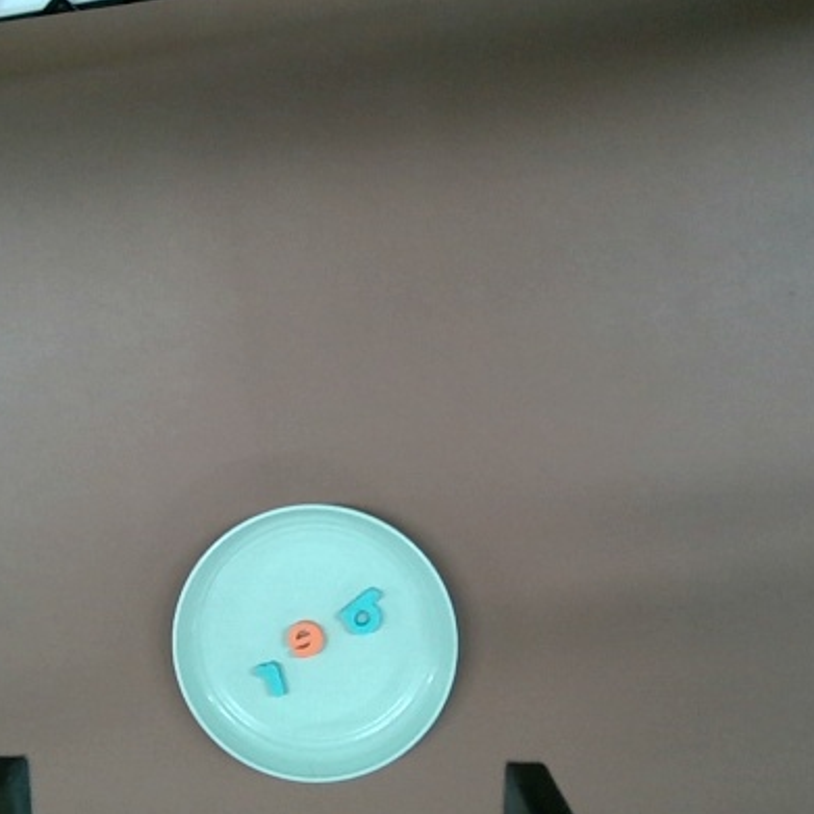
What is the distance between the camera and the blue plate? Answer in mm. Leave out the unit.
577
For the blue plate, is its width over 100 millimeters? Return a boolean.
true
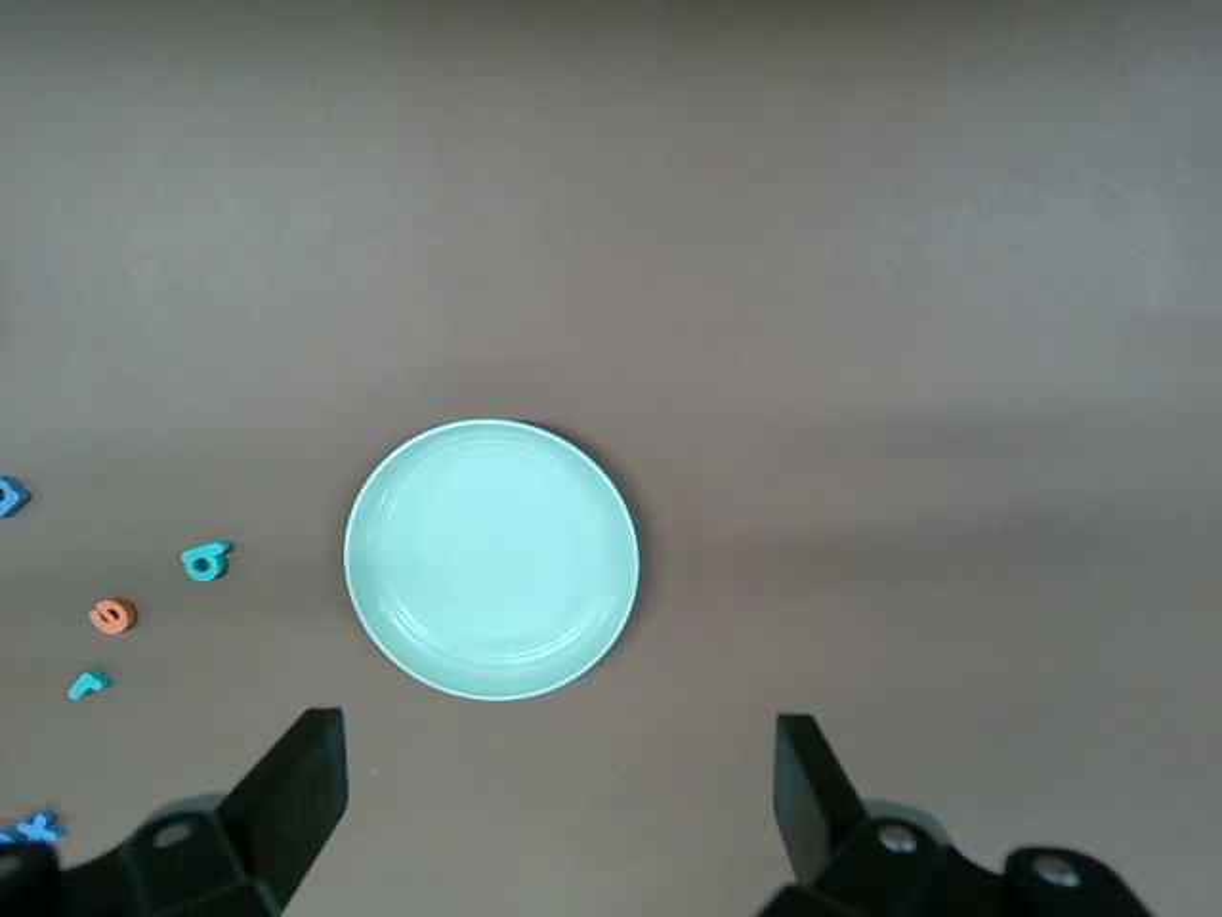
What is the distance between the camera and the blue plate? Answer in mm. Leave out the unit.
516
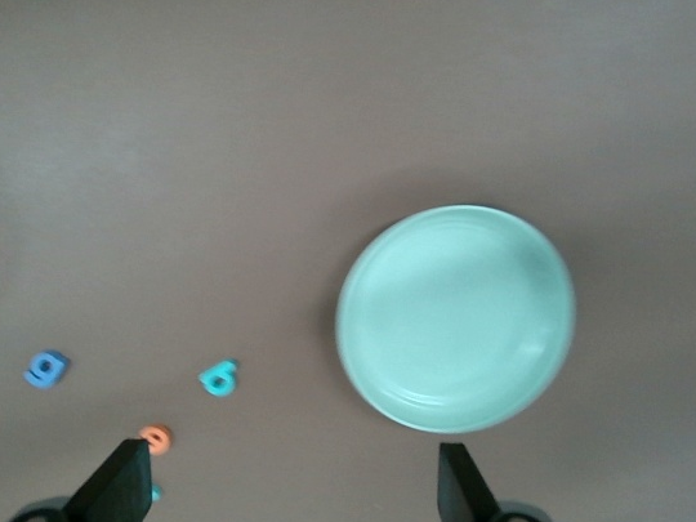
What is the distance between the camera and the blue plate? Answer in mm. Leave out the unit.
433
